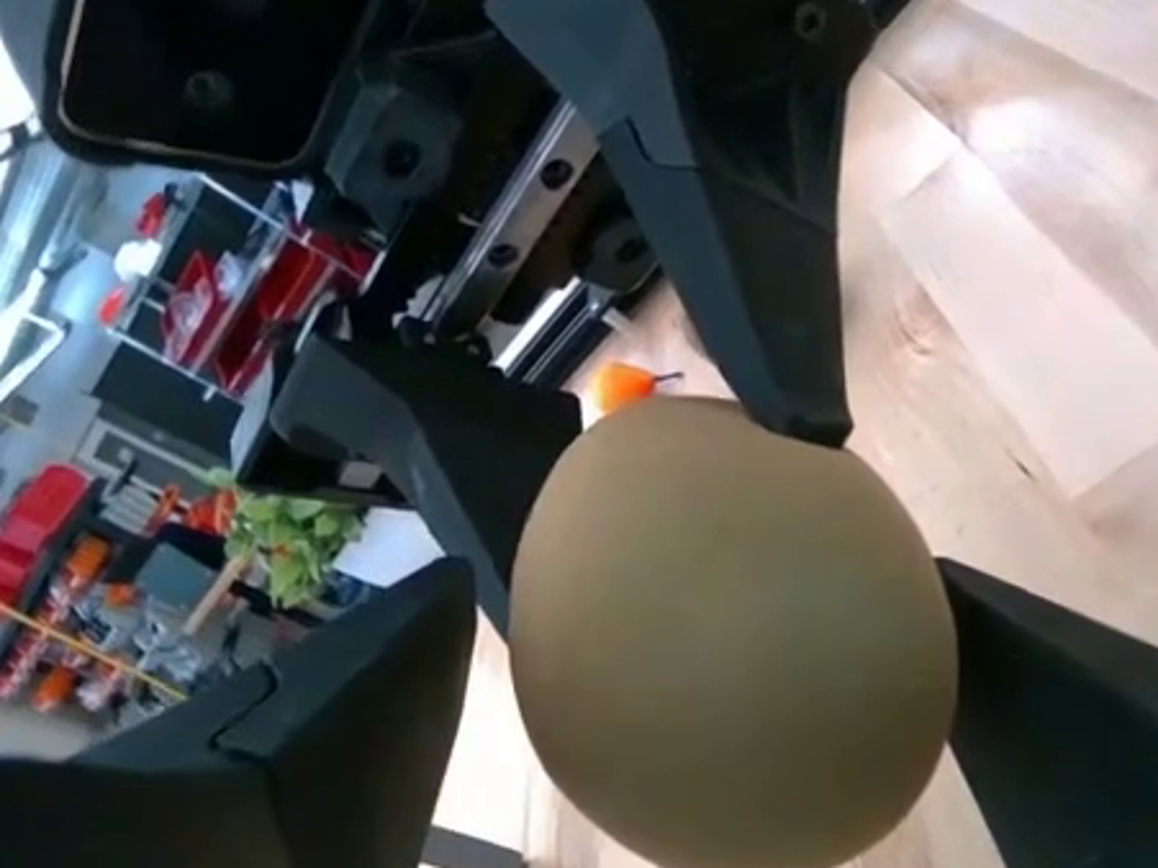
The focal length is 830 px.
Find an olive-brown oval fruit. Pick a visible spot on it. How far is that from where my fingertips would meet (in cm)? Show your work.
Where the fingertips would meet: pixel (700, 603), depth ≈ 11.0 cm
Olive-brown oval fruit: pixel (733, 643), depth ≈ 7.8 cm
Ahead = object depth - fingertip depth = 7.8 - 11.0 = -3.2 cm
Right of the fingertips ≈ 0.0 cm
Down from the fingertips ≈ -0.2 cm
Total distance = √(ahead² + right² + down²) = √((-3.2)² + 0.0² + (-0.2)²) = 3.2 cm
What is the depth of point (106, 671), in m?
3.009
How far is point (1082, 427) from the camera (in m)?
0.232
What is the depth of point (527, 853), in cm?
34.6
